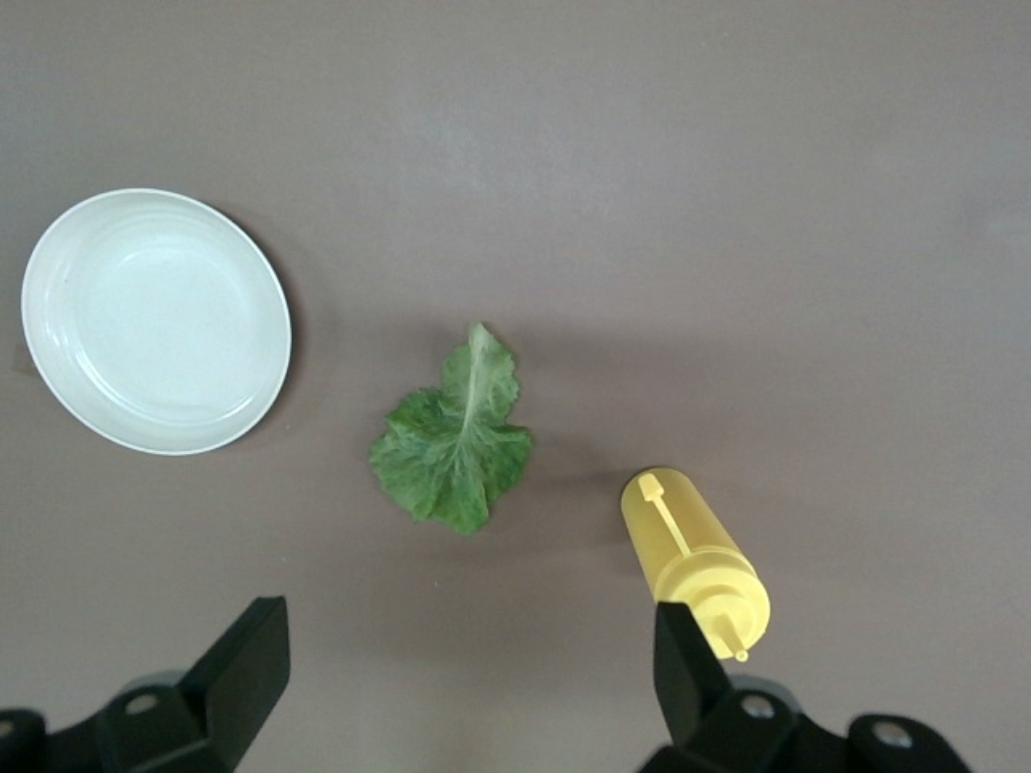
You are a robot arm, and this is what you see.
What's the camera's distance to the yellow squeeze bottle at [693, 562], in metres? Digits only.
0.361
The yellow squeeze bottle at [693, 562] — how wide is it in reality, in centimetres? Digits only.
5.9
